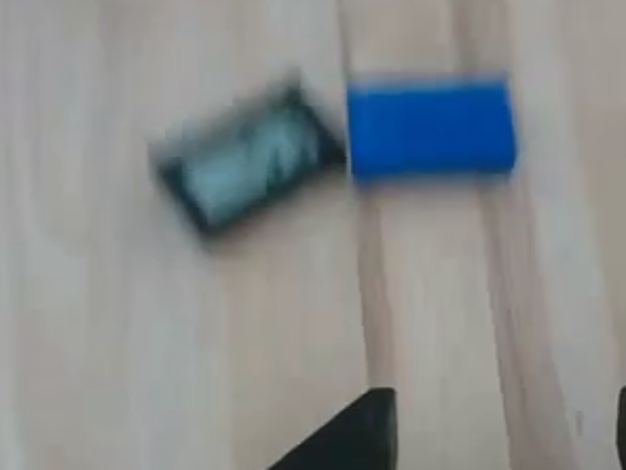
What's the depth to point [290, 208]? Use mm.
260 mm
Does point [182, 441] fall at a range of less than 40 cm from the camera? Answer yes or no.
yes
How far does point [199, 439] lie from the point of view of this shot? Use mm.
232 mm
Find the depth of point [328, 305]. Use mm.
246 mm
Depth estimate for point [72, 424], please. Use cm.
23.6 cm
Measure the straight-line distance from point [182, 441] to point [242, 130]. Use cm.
11.0 cm
